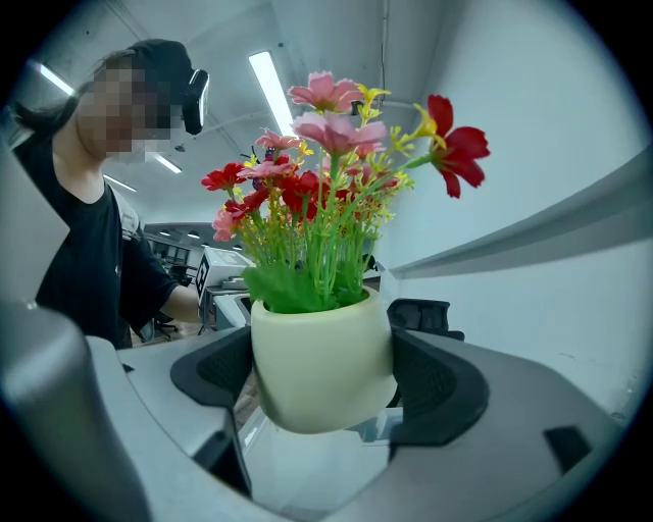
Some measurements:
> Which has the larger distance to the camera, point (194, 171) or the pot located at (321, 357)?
point (194, 171)
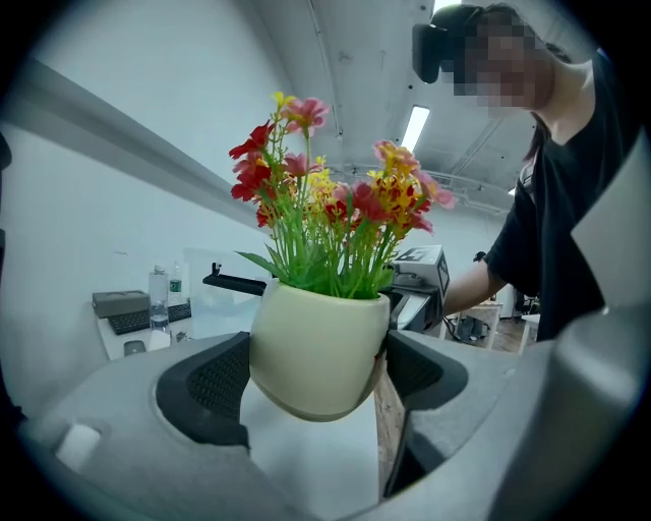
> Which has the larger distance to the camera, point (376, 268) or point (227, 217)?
point (227, 217)
